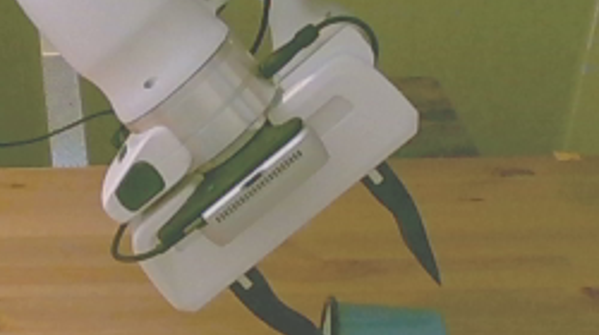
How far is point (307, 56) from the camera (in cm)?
57.7
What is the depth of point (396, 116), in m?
0.577
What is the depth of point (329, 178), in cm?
58.9
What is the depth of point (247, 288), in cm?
62.1
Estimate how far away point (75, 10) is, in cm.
52.5
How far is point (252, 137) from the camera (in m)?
0.571
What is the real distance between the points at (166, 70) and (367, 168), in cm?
14.9
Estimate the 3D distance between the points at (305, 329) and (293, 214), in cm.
8.6
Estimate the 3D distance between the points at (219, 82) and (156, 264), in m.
0.127
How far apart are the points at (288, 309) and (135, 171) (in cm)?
14.7
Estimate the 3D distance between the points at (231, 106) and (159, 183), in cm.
6.4
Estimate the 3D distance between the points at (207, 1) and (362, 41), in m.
0.099
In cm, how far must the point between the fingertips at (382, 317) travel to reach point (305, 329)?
5.6
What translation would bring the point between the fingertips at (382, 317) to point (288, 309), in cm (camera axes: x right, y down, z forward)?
-6.6, -0.6, -1.6
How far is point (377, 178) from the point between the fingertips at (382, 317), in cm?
10.4
